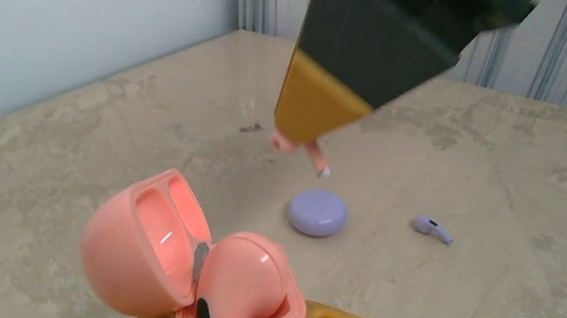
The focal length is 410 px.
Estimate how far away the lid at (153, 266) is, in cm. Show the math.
Real size ≈ 2.0 cm
Endpoints: (123, 190), (171, 311)
Size in the image = √((171 - 123)² + (311 - 190)²) = 130 px
Depth = focal length · real size / size in the image = 410 · 2.0 / 130 = 6.3 cm
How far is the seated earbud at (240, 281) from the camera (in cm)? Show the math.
Real size ≈ 1.4 cm
Endpoints: (198, 281), (285, 281)
Size in the image = 285 - 198 = 87 px
Depth = focal length · real size / size in the image = 410 · 1.4 / 87 = 6.6 cm
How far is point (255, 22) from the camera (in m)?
0.89
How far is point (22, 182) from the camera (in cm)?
41.0
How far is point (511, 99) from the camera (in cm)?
57.1
